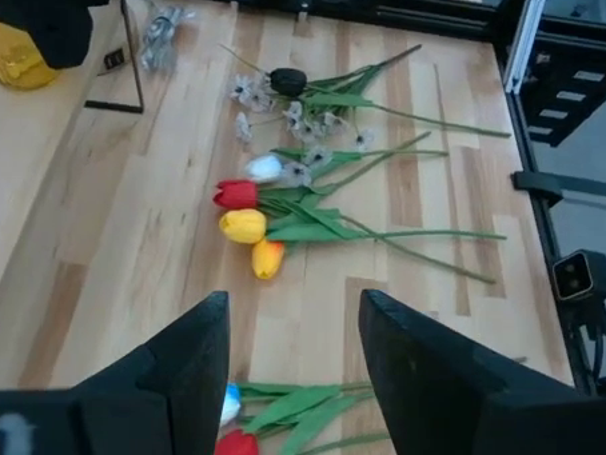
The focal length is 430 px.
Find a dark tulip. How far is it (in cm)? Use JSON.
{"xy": [288, 79], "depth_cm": 53.9}
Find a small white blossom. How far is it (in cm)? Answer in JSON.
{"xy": [244, 128], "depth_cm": 54.3}
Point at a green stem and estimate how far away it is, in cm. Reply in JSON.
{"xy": [458, 270], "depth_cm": 47.6}
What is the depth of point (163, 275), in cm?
44.2
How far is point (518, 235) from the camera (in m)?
0.506
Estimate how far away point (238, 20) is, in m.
0.657
